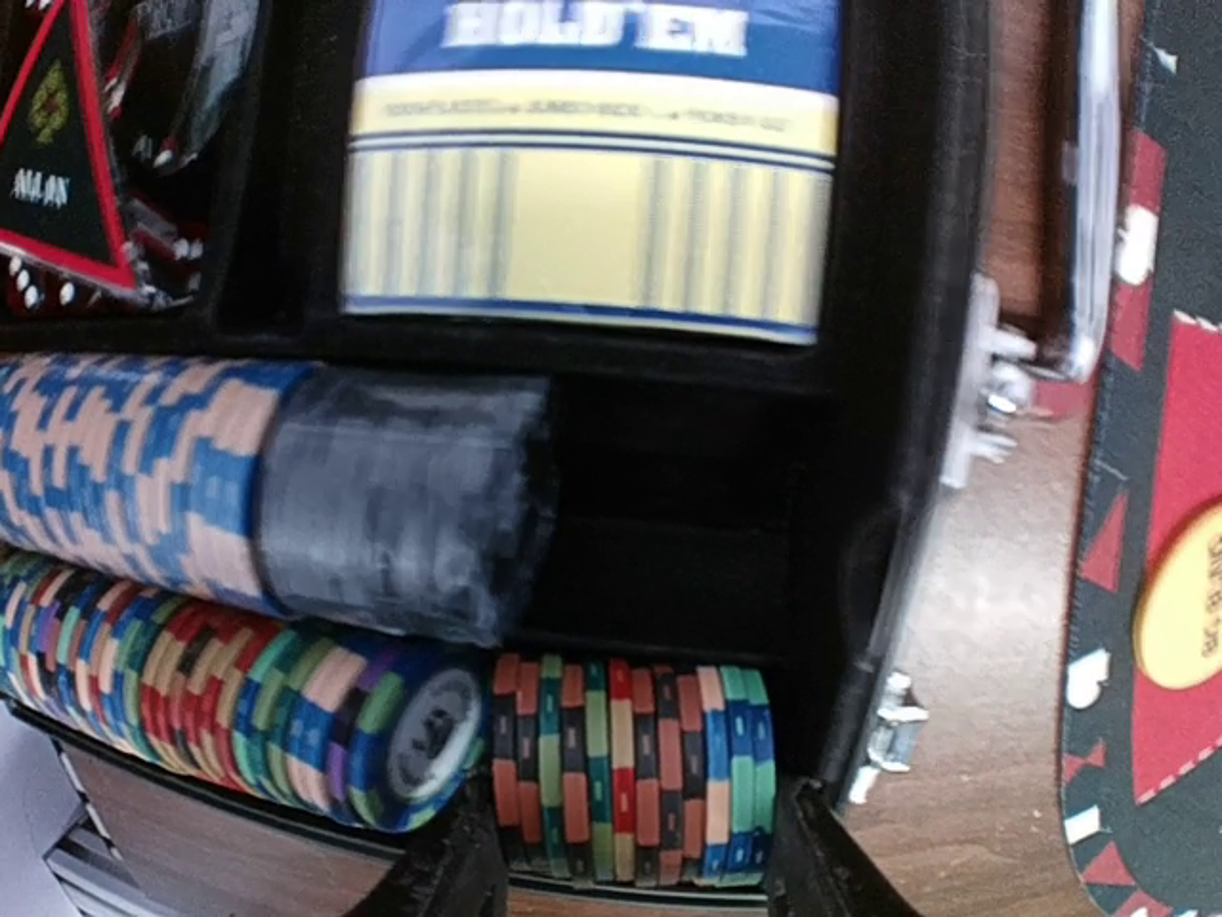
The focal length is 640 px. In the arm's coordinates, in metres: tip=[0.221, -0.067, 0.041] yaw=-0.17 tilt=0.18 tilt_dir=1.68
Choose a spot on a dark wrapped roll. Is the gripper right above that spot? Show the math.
Dark wrapped roll: pixel (401, 497)
Spot straight below the gripper: (635, 805)
Offset right in the picture ~ -0.028 m
Offset up in the picture ~ 0.054 m
Picture right, in the arm's axes = (cos(yaw), sin(yaw)) = (cos(-0.17), sin(-0.17)) = (0.986, -0.169)
Picture up, in the arm's axes = (-sin(yaw), cos(yaw)) = (0.169, 0.986)
Move = offset right * picture right + offset up * picture up = -0.028 * (0.986, -0.169) + 0.054 * (0.169, 0.986) = (-0.018, 0.058) m
Target = tip + move = (0.221, -0.067) + (-0.018, 0.058) = (0.203, -0.009) m
Length of the move = sqrt((-0.018)**2 + 0.058**2) = 0.061 m
Lined up (within 0.02 m)? 0.061 >= 0.02, so no
